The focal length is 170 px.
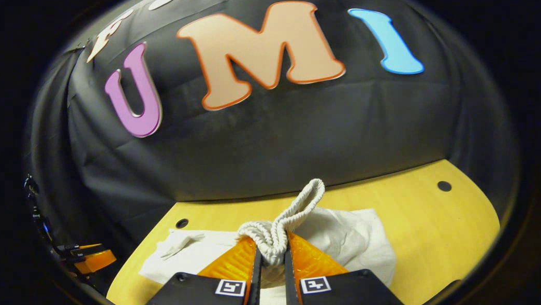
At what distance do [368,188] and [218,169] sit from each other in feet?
1.523

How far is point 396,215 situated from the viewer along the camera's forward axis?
0.294m

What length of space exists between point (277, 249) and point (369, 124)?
0.417m

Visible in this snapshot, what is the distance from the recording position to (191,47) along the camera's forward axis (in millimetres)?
316

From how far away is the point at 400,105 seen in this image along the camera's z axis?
0.347 m

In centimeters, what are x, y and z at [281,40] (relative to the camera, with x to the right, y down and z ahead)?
(2.6, -30.6, 31.1)

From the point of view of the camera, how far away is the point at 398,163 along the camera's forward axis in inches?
16.26

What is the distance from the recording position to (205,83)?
14.42 inches

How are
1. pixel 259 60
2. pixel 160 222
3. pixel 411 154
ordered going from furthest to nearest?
pixel 160 222 → pixel 411 154 → pixel 259 60

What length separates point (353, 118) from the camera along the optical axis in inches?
14.95

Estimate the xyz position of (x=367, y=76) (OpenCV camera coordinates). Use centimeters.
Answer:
(24.9, -22.9, 33.4)

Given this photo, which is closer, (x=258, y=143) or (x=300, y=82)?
(x=300, y=82)

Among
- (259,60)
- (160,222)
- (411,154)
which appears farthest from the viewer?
(160,222)

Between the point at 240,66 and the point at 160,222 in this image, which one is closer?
the point at 240,66

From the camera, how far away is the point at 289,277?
0.067 m

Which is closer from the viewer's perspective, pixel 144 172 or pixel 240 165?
pixel 240 165

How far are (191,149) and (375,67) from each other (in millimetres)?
591

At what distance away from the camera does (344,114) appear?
14.88 inches

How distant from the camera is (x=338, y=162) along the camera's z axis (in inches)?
17.14

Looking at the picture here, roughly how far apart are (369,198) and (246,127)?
40.2cm

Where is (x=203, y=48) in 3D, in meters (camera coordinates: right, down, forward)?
(-0.168, -0.305, 0.317)

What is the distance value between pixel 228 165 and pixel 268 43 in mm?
395

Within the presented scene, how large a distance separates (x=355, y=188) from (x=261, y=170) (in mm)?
292
